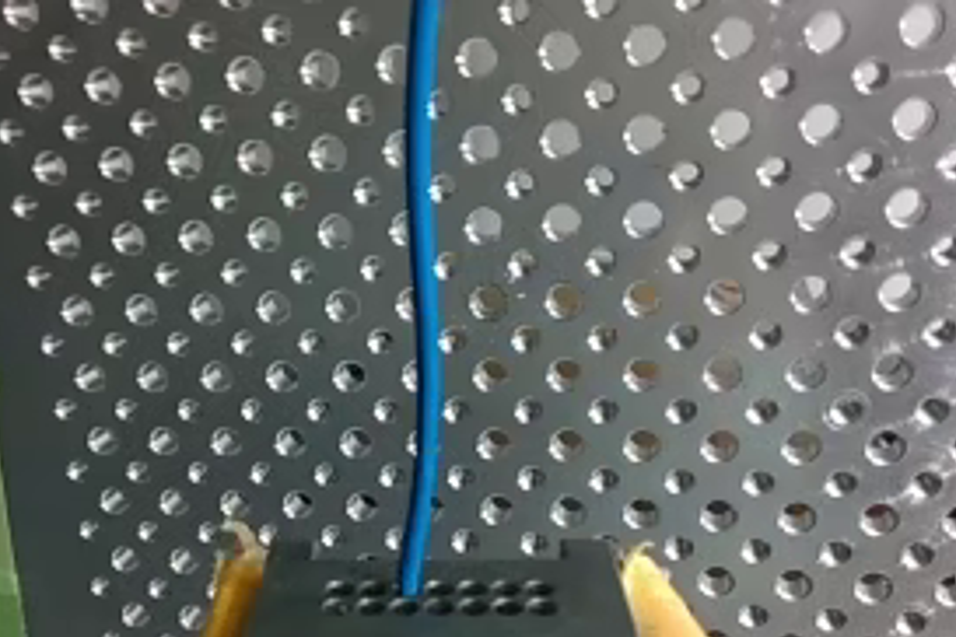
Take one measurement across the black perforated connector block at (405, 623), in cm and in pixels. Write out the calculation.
Actual size ~ 3.8 cm
Endpoints: (250, 623), (632, 623)
Size in the image = 632 - 250 = 382 px
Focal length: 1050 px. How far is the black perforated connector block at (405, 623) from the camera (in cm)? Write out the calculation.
Distance from the camera = focal length * actual size / size in the image = 1050 * 3.8 / 382 = 10.4 cm
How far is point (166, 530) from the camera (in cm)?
32.6
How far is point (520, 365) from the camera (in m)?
0.282
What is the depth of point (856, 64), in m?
0.240
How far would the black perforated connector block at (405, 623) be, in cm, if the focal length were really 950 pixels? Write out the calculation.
Distance from the camera = focal length * actual size / size in the image = 950 * 3.8 / 382 = 9.5 cm
